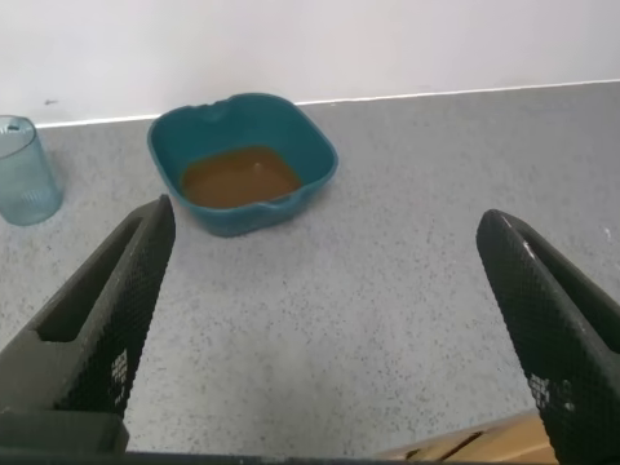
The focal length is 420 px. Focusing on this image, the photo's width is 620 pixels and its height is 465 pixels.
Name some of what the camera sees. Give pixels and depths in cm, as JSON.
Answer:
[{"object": "cup", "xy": [7, 168], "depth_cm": 43.4}, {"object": "tub", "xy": [313, 147], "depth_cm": 55.8}]

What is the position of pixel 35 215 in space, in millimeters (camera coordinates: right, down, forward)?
(-337, -21, 496)

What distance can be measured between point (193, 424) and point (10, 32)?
54.5cm

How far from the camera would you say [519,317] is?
102 mm

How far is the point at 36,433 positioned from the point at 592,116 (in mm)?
967

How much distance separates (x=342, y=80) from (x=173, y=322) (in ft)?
1.64

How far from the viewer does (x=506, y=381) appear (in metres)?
0.44

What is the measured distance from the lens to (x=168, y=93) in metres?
0.65

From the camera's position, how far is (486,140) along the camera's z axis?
28.21 inches

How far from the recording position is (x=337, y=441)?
380 millimetres

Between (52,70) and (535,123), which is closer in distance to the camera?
(52,70)

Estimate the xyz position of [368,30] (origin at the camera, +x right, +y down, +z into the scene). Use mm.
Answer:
(93, -321, 672)

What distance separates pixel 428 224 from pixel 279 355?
0.906 ft

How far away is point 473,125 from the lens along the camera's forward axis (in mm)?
742

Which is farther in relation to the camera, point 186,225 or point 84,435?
point 186,225

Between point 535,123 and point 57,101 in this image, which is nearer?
point 57,101

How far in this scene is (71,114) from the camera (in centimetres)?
62.9

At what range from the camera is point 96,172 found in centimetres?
57.6
